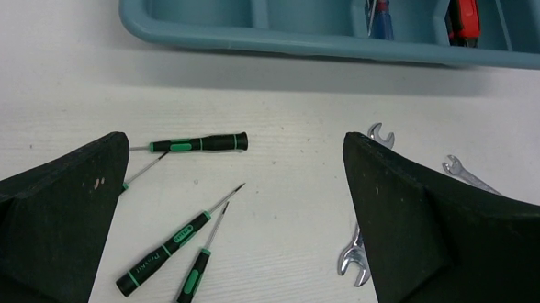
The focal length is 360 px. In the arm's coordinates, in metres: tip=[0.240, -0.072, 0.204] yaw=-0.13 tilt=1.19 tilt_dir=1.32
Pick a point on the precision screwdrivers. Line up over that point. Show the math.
Precision screwdrivers: at (168, 247)
Where the gripper would land: (178, 177)
Error right in the image ≈ -0.007 m
Error up in the image ≈ -0.062 m
Image right, in the arm's axes = (cos(yaw), sin(yaw)) = (cos(-0.13), sin(-0.13)) = (0.992, -0.130)
Image up, in the arm's axes = (-sin(yaw), cos(yaw)) = (0.130, 0.992)
Move = error right × image right + error up × image up = -0.007 × (0.992, -0.130) + (-0.062) × (0.130, 0.992) = (-0.015, -0.061) m
New position = tip + move = (0.240, -0.072) + (-0.015, -0.061) = (0.225, -0.133) m
Length of the move = √((-0.015)² + (-0.061)²) = 0.063 m
Lined up before the move (within 0.02 m)? 0.063 ≥ 0.02, so no
